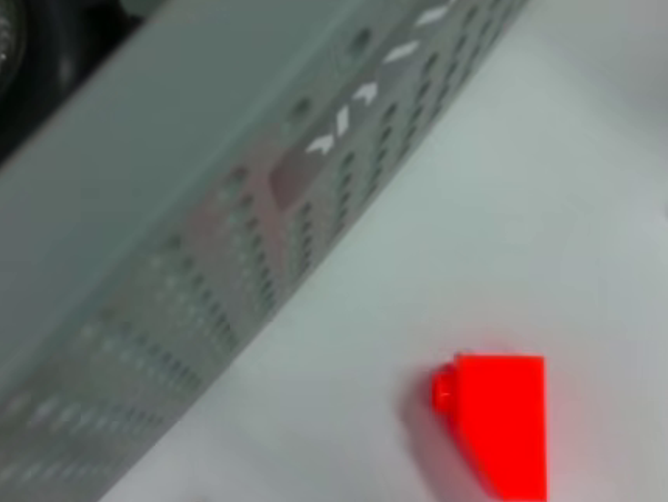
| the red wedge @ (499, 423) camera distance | 201 mm. |
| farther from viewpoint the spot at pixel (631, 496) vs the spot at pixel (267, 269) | The spot at pixel (631, 496). |
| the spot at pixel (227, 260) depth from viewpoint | 124 mm. |
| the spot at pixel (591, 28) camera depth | 236 mm. |
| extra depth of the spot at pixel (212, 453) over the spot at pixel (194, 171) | 148 mm. |
